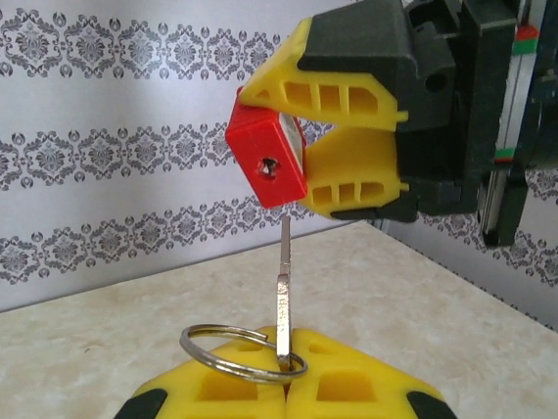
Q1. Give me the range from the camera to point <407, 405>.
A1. About 6.0 cm from the camera.

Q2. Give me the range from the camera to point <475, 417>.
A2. About 43.0 cm from the camera.

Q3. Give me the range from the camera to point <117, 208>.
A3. About 55.9 cm from the camera.

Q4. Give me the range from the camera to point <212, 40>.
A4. About 54.3 cm from the camera.

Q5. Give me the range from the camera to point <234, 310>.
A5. About 56.1 cm from the camera.

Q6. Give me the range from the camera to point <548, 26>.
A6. About 9.7 cm from the camera.

